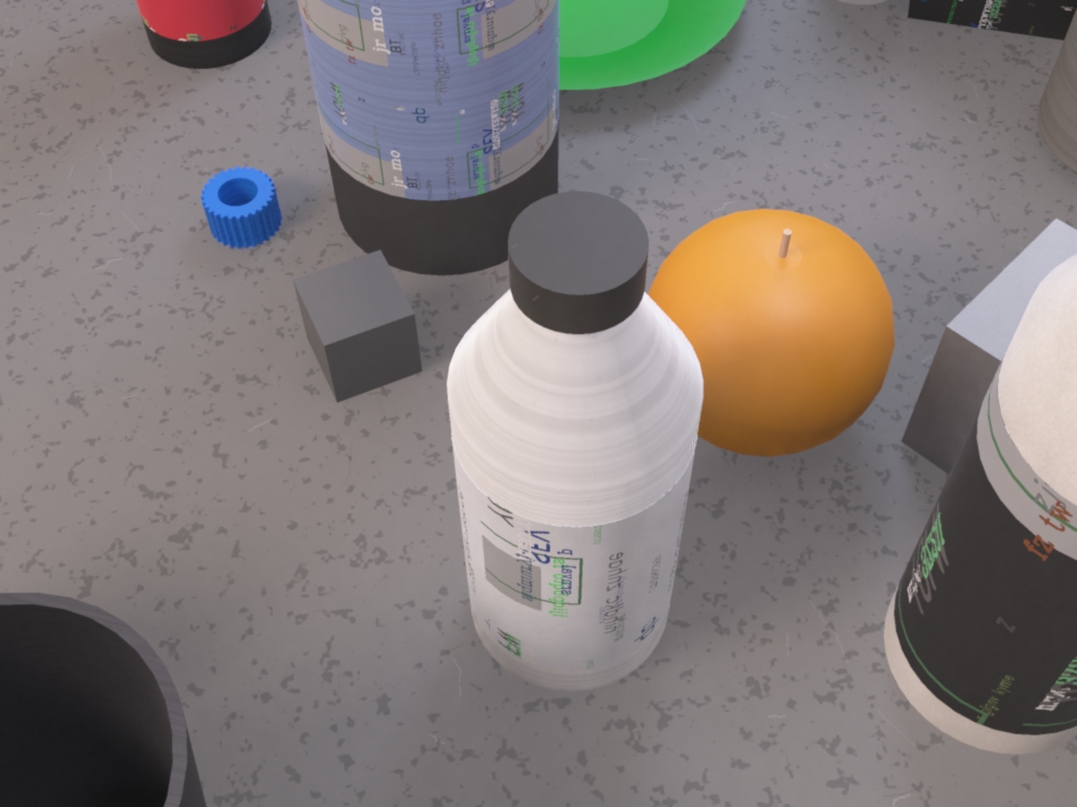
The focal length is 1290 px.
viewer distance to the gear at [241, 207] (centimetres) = 48.6
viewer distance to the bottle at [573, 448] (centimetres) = 29.2
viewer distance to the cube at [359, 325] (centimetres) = 43.2
